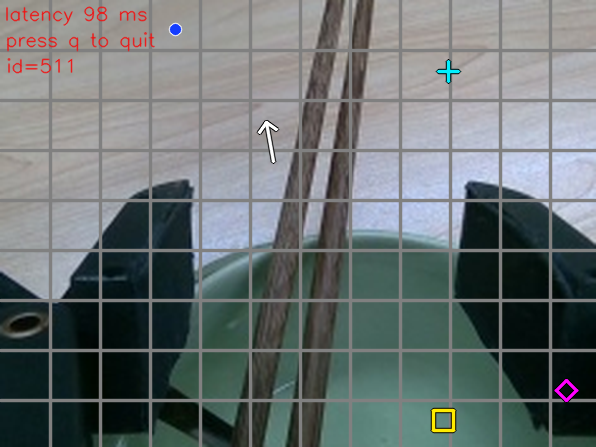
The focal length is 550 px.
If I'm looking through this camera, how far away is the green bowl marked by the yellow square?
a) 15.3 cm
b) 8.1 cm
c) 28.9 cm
a

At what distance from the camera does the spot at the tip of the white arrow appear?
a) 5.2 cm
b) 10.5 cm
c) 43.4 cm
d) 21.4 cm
d

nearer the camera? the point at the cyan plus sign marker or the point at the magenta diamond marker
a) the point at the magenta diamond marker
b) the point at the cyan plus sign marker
a

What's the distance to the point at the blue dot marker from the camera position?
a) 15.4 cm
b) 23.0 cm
b

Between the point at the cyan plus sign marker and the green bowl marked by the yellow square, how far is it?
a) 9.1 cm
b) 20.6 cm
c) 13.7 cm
c

